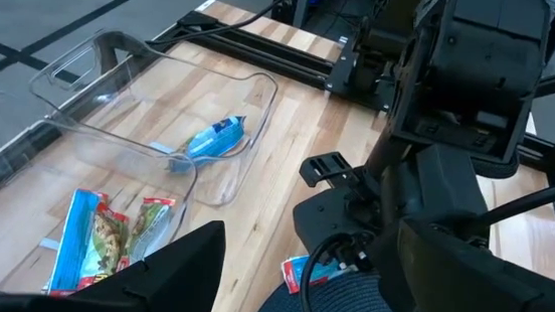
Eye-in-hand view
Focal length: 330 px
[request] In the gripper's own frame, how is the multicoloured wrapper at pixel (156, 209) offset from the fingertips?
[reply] left 15.7 centimeters, down 10.4 centimeters and forward 23.8 centimeters
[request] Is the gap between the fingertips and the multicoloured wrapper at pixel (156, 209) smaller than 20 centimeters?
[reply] no
